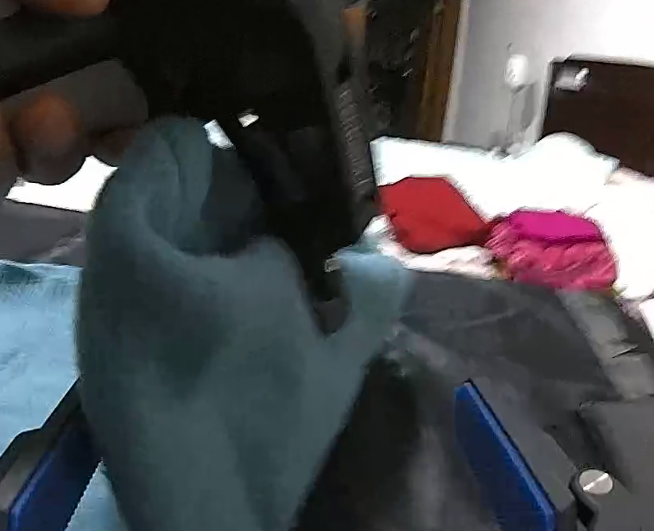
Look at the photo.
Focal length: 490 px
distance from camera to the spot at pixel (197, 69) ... 0.10 metres.
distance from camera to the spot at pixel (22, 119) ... 0.08 metres.
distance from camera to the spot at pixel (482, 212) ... 1.15 metres.
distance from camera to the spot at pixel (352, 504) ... 0.23 metres.
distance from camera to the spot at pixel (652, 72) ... 1.45 metres.
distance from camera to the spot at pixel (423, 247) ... 1.09 metres.
